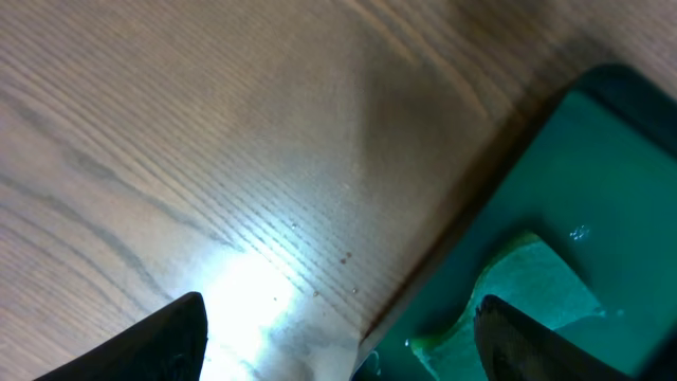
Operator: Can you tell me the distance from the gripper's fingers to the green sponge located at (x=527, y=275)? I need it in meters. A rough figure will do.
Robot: 0.18 m from the fingertips.
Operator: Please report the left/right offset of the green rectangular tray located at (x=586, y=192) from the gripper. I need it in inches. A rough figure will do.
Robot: About 7 in to the right.
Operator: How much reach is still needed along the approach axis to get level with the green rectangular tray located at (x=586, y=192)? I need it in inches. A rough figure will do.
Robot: Roughly 6 in ahead of the tips.
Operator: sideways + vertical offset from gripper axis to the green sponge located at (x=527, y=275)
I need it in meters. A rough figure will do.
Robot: Move the gripper 0.12 m to the right and 0.07 m down.
